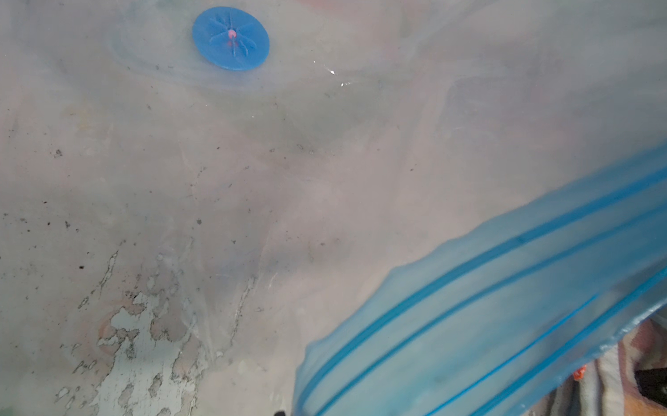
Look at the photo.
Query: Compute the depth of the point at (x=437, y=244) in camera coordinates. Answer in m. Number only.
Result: 0.235
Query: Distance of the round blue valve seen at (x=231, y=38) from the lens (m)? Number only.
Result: 0.224
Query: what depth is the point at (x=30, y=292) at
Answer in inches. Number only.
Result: 5.5
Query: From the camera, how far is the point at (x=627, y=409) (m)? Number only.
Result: 0.206
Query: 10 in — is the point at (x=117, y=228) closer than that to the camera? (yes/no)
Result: yes
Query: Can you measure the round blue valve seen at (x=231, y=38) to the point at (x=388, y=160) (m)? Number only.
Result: 0.143
